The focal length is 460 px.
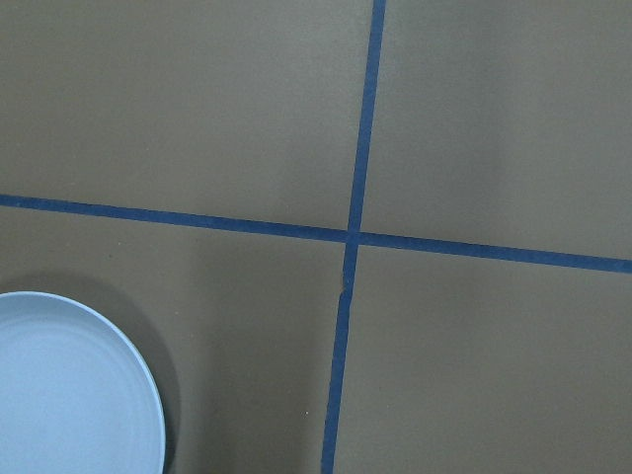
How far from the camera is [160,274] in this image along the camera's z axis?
0.380 metres

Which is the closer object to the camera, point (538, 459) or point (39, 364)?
point (538, 459)

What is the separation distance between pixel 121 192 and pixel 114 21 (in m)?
0.153

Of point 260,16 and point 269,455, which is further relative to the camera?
point 260,16

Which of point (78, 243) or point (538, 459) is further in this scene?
point (78, 243)

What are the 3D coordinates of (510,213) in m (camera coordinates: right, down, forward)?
(0.151, -0.017, 0.359)

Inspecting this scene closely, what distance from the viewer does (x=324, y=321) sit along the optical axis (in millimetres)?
365

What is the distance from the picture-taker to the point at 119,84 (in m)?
0.396

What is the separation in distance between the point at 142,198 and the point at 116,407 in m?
0.172

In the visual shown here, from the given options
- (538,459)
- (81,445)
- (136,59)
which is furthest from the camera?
(136,59)

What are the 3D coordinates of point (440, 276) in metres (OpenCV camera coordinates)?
(0.097, 0.033, 0.360)

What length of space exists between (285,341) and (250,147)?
0.162 meters

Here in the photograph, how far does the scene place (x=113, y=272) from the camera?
1.261ft

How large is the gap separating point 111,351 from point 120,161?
15.9 centimetres

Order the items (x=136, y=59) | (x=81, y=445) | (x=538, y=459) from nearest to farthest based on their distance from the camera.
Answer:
(x=538, y=459), (x=81, y=445), (x=136, y=59)

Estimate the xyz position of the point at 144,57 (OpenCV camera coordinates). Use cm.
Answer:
(-15.0, -15.4, 39.6)

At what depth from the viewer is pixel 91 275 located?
386 mm

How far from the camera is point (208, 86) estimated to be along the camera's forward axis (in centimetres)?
38.9

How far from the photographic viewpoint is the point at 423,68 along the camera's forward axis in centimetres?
37.3

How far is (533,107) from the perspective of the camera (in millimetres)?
363

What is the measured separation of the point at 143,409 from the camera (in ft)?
1.199

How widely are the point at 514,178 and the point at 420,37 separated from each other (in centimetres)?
13.9

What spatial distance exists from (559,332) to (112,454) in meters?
0.366
